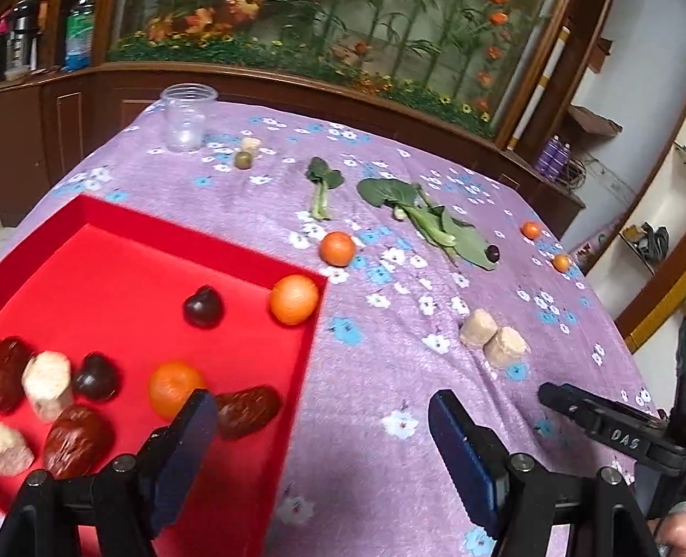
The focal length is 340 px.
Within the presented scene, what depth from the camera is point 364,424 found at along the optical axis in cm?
20.7

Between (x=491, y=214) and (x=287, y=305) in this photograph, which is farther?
(x=491, y=214)

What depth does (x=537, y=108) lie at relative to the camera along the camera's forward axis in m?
1.37

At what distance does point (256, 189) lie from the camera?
0.38 meters

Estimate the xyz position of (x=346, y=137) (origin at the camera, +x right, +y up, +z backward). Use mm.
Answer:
(9, 279, -624)

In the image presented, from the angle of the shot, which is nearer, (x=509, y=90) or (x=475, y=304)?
(x=475, y=304)

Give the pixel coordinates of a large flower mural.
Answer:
(324, 7)

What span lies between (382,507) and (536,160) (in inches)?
68.24

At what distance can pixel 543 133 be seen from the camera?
136.8cm

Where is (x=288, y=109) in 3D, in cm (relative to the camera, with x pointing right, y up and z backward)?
(-20.2, 66.0, -117.5)

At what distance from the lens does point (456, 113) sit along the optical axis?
132.4 cm

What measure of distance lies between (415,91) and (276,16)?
651mm

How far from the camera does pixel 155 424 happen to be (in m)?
0.16

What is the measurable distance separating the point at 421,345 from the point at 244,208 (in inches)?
8.79

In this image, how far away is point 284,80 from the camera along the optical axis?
3.557 feet

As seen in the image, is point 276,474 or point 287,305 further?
point 287,305

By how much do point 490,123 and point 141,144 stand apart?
1.48 m

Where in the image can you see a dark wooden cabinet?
(51,110)

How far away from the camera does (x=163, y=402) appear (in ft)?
0.49
